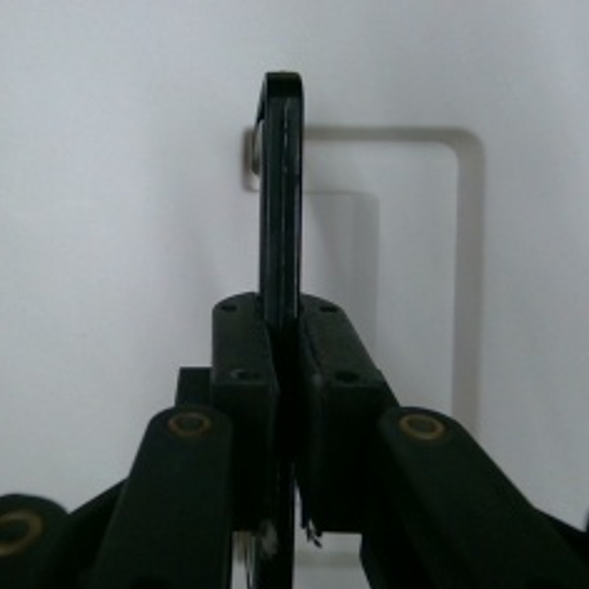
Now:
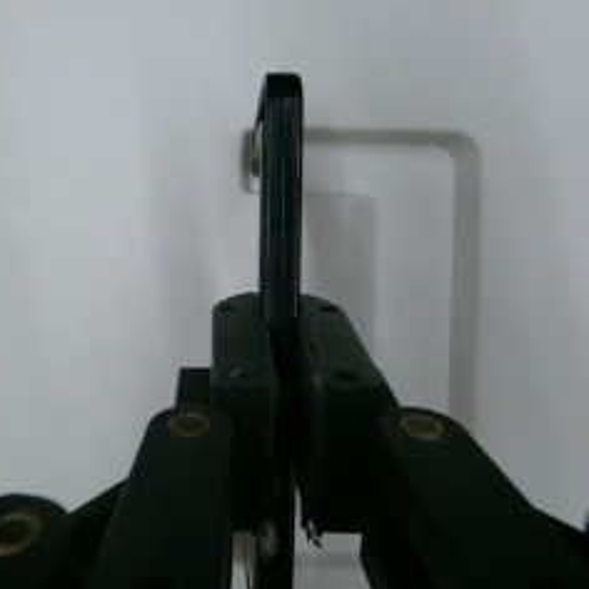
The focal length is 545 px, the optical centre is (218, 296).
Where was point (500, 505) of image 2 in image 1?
on the gripper
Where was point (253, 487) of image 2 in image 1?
on the gripper
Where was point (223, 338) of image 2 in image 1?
on the gripper
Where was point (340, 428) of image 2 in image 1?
on the gripper
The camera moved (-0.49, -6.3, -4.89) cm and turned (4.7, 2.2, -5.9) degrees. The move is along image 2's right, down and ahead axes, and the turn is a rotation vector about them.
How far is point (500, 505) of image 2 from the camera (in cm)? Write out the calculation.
In image 1: it moves with the camera, so can't triangulate
Estimated depth ≈ 5.9 cm
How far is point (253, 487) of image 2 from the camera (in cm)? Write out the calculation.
In image 1: it moves with the camera, so can't triangulate
Estimated depth ≈ 8.0 cm
